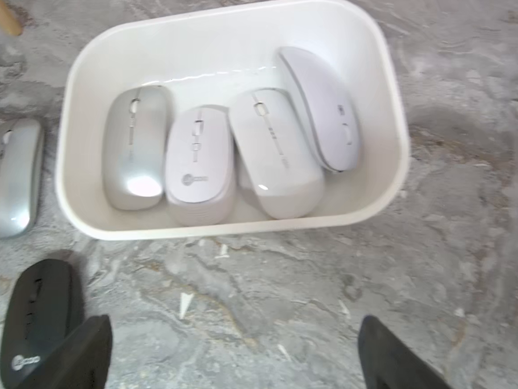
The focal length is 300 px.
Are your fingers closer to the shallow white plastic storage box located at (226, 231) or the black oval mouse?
the shallow white plastic storage box
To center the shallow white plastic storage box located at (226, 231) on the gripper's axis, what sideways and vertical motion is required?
left: 0.6 cm; down: 4.0 cm
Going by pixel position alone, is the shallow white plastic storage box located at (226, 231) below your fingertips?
no
